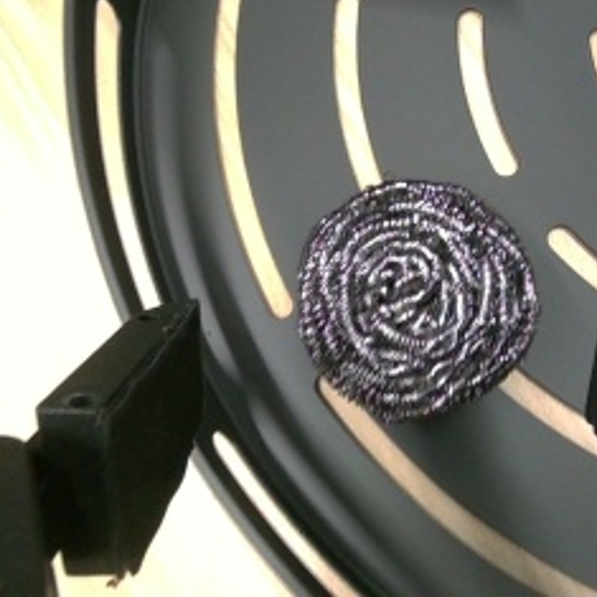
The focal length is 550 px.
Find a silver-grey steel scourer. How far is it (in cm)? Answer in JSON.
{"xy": [415, 278], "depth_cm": 12.8}
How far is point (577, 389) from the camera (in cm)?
15.8
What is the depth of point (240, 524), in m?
0.152
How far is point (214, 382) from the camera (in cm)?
16.9
